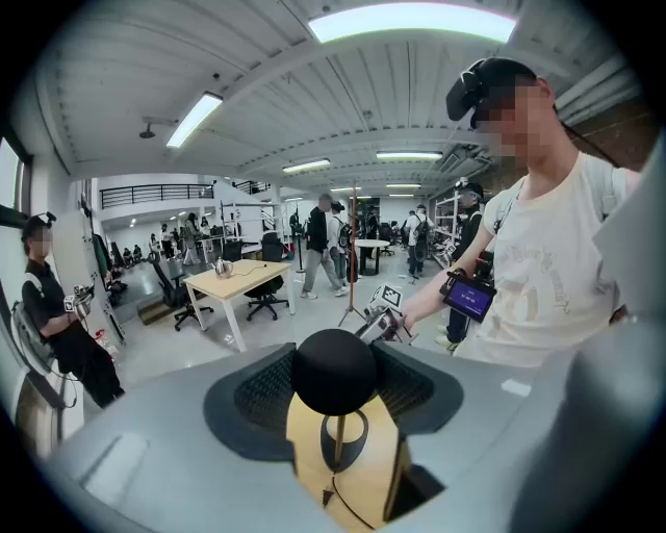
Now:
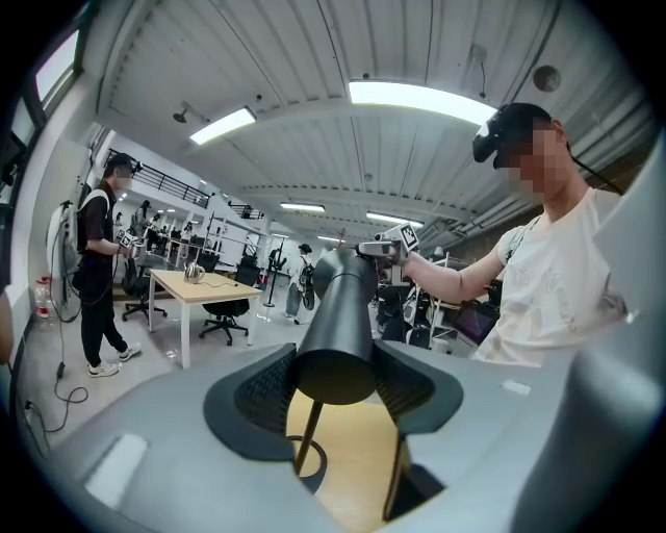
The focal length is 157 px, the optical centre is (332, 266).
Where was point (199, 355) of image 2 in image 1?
[251, 336]
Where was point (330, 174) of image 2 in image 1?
[324, 122]
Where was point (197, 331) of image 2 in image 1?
[244, 315]
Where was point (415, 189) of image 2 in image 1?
[425, 117]
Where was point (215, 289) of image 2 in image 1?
[248, 277]
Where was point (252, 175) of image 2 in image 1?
[244, 151]
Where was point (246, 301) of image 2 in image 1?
[279, 277]
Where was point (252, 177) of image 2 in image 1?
[244, 153]
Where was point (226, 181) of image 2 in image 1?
[221, 167]
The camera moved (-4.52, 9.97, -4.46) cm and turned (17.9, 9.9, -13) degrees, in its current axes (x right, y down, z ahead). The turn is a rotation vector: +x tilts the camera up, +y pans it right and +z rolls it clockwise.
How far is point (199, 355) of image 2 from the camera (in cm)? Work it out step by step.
In image 1: (251, 336)
Lens distortion: too large to triangulate
Depth by eye ~ 125.3 cm
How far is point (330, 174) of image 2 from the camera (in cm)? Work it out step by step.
In image 1: (324, 122)
Lens distortion: too large to triangulate
Depth by eye ~ 265.0 cm
